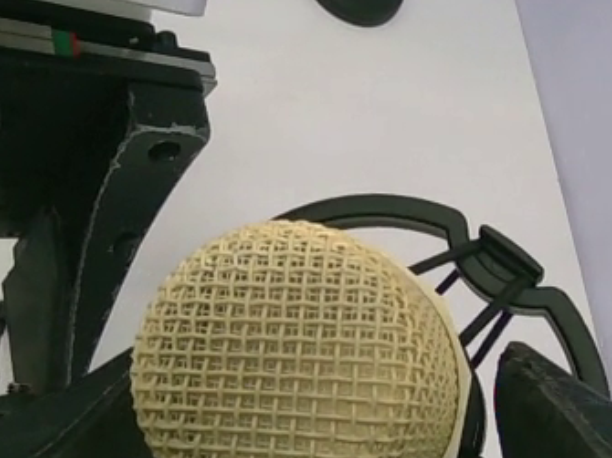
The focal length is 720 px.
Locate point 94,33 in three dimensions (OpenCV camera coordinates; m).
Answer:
(-0.048, -0.044, 0.167)

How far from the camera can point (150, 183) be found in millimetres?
179

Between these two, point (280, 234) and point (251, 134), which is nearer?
point (280, 234)

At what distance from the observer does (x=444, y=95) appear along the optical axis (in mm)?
687

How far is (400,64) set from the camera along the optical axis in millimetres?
676

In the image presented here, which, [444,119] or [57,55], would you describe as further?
[444,119]

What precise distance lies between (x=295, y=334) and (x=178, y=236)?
1.439ft

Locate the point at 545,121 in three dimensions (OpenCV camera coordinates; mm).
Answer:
(251, -112, 741)

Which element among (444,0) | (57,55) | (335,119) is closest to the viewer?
(57,55)

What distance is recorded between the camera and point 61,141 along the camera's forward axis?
0.182 meters

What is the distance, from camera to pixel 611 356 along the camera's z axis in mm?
664

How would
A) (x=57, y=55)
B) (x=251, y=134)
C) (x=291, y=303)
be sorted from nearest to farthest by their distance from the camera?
(x=291, y=303) < (x=57, y=55) < (x=251, y=134)

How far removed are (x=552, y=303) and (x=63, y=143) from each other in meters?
0.130

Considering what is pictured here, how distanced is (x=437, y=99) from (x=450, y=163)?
0.065 metres

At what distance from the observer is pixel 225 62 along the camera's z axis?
1.948 ft

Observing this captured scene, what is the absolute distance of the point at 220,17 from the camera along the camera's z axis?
1.987ft

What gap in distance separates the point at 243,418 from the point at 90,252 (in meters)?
0.101

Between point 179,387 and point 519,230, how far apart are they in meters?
0.617

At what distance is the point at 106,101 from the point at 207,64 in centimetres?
3.0

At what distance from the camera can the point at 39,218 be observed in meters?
0.206

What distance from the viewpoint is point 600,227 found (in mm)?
678

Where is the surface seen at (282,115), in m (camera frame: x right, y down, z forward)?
(-0.019, -0.093, 0.601)

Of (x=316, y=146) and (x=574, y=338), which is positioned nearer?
(x=574, y=338)
